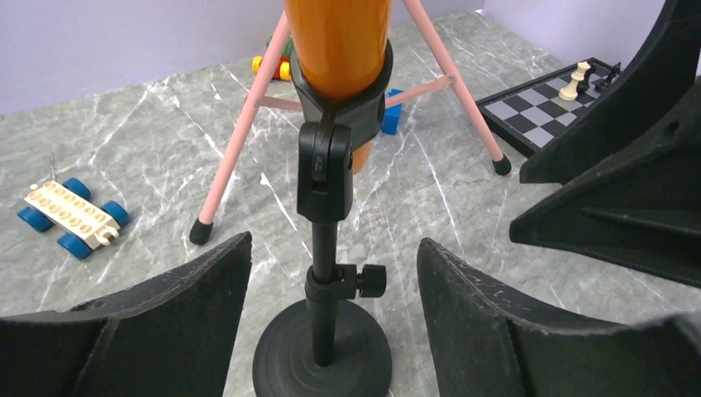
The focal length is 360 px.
### Compute the depth of the pink tripod leg located at 200,231 in camera coordinates. Roughly is fine.
0.36 meters.

### Compute the depth of the blue-and-white block in camera coordinates. Roughly is fine.
0.49 meters.

### My fingers vs the blue-and-white block: how far apart, left to right? Roughly is fine.
Right: 0.06 meters.

